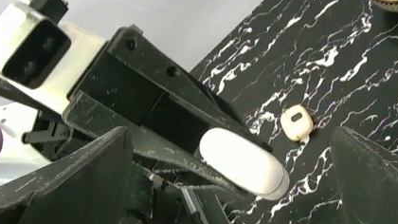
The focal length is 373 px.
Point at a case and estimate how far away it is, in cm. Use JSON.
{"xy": [243, 160], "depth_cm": 19.9}
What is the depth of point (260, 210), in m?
0.55
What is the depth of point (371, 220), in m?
0.10
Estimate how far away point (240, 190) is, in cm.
22.0
